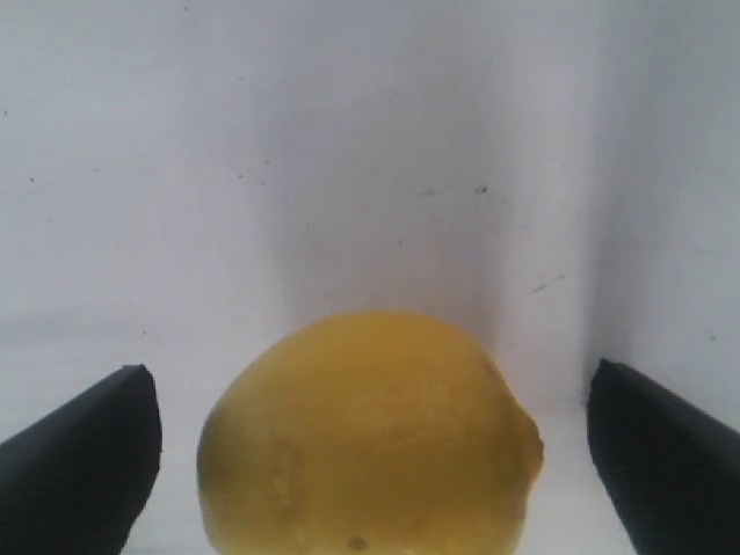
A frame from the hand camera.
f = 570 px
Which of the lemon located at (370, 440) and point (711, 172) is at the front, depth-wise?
The lemon located at (370, 440) is in front.
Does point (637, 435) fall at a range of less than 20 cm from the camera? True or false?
true
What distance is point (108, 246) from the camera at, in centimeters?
About 17 cm from the camera.
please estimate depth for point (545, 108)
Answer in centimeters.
13 cm or so.
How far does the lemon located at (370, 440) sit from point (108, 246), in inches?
Straight line: 5 in.
